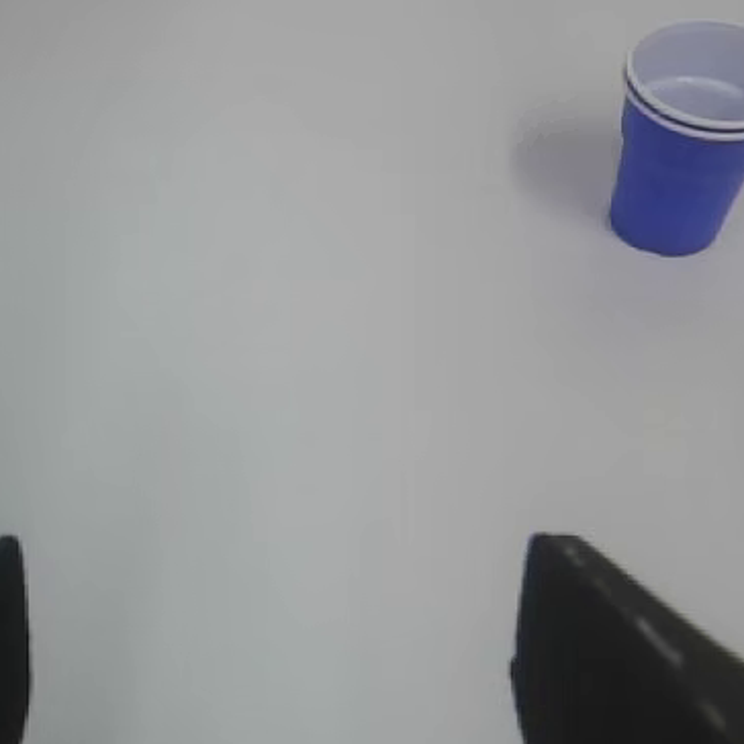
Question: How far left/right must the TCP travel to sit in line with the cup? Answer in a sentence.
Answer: The lateral move that lines the hand up with the cup is 20.2 centimetres right.

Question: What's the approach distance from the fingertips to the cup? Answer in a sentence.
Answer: The cup lies ahead of the gripper tips, along the gripper axis, by 36.5 centimetres.

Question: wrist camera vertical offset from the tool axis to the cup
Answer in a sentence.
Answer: The vertical component of the cup's offset from the gripper axis, in the wrist image, is 1.6 centimetres up.

